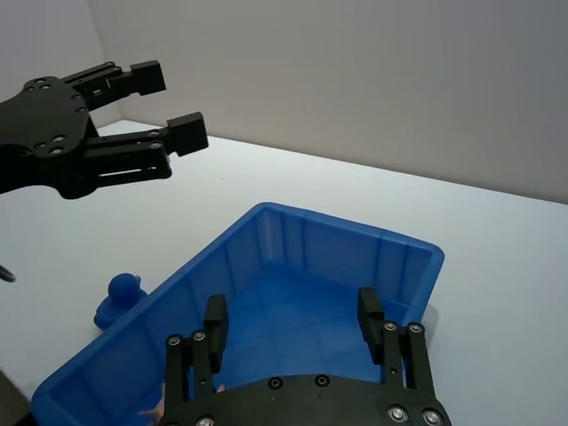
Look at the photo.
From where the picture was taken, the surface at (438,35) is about 418 millimeters away.
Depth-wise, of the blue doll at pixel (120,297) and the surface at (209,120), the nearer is the blue doll at pixel (120,297).
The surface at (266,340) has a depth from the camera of 295 millimeters.
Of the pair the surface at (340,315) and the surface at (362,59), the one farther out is the surface at (362,59).
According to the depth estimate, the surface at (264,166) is 575 millimeters from the camera.
